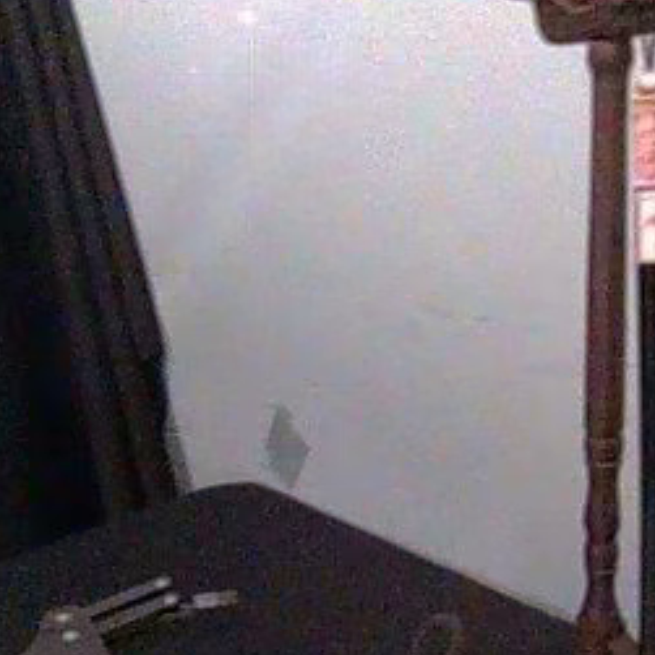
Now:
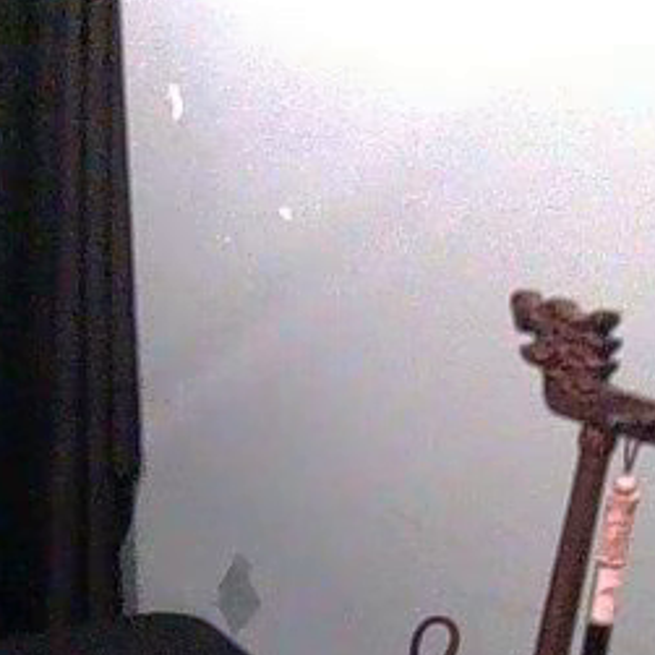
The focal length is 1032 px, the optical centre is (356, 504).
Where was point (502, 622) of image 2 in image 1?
[557, 384]
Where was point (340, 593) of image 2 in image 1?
[387, 410]
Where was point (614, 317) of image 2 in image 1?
out of view
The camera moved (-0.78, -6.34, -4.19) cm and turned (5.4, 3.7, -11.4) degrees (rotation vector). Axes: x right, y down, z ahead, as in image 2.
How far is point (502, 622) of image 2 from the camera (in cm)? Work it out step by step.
Match in image 1: (557, 384)
Lens distortion: small
Corrected for the turn = (557, 384) rotated by (-5.4, -3.7, 11.4) degrees = (498, 517)
Disparity in y = 517 − 622 = -105 px
Pixels from centre = 517 − 504 = 13 px
Depth = (focal length × move down − pixels from centre × move ahead) / disparity = (1032 × (-6.34) − 13 × (-4.19)) / (-105) = (-6542.88 − (-54.47)) / (-105) = -6488.41 / (-105) = 61.8 cm
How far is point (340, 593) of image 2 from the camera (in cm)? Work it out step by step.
Match in image 1: (387, 410)
Lens distortion: small
Corrected for the turn = (387, 410) rotated by (-5.4, -3.7, 11.4) degrees = (329, 508)
Disparity in y = 508 − 593 = -85 px
Pixels from centre = 508 − 504 = 4 px
Depth = (focal length × move down − pixels from centre × move ahead) / disparity = (1032 × (-6.34) − 4 × (-4.19)) / (-85) = (-6542.88 − (-16.76)) / (-85) = -6526.12 / (-85) = 76.8 cm
